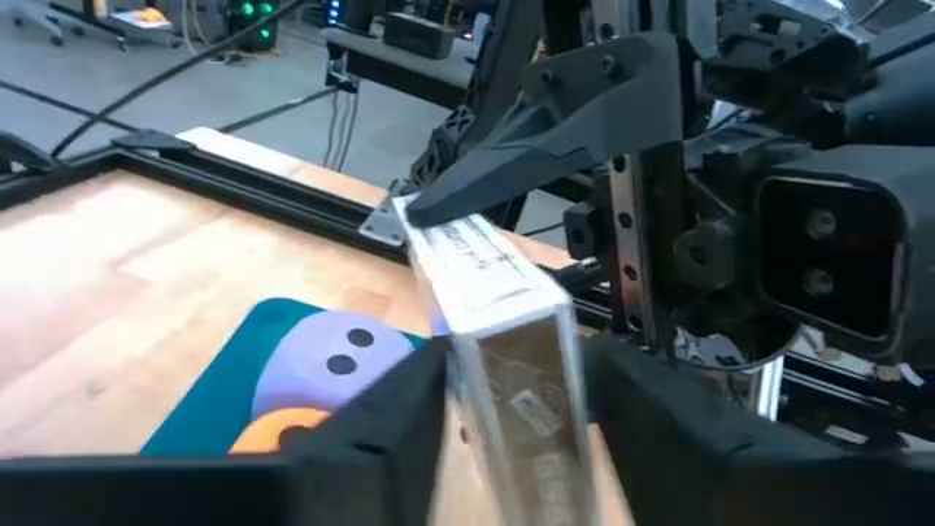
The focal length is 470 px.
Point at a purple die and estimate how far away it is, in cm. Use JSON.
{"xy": [339, 349], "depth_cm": 27.9}
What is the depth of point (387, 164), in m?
2.920
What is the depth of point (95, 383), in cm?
30.4
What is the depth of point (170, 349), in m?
0.343
